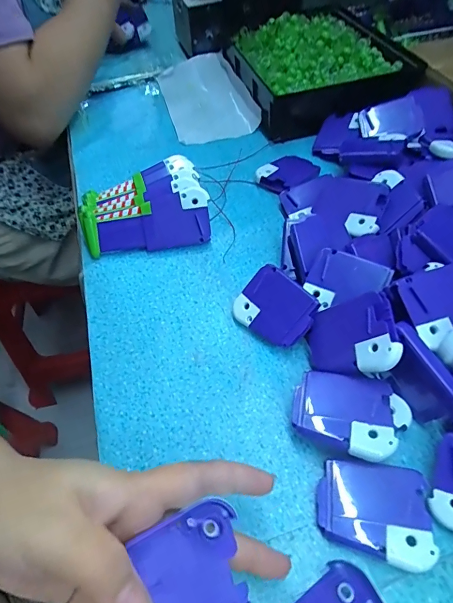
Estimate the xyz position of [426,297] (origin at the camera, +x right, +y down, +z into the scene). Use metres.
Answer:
(0.132, -0.002, 0.259)

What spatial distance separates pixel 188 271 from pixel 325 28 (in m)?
0.435

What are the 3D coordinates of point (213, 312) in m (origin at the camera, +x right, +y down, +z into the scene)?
(-0.012, 0.010, 0.330)

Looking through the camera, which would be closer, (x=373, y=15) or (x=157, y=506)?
(x=157, y=506)

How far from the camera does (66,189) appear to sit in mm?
622

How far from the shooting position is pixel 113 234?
0.367 m

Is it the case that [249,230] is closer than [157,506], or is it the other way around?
[157,506]

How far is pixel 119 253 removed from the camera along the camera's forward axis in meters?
0.370

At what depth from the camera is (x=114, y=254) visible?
37.0 centimetres

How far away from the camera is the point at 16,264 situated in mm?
645

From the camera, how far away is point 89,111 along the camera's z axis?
21.68 inches

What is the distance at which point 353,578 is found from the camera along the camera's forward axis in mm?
198

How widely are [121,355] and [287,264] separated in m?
0.160

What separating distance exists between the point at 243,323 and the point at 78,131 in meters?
0.379

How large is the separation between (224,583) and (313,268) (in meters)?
0.215

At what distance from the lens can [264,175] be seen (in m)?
0.415

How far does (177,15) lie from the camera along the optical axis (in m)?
0.592

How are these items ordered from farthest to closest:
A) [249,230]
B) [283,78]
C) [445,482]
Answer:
[283,78] > [249,230] > [445,482]

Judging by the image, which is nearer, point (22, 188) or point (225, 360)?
point (225, 360)

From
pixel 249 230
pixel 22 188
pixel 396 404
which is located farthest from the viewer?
pixel 22 188

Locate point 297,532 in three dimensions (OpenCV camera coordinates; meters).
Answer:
(0.043, 0.139, 0.228)

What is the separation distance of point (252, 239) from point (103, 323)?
16.2 cm

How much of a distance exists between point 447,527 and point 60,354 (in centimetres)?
91.1
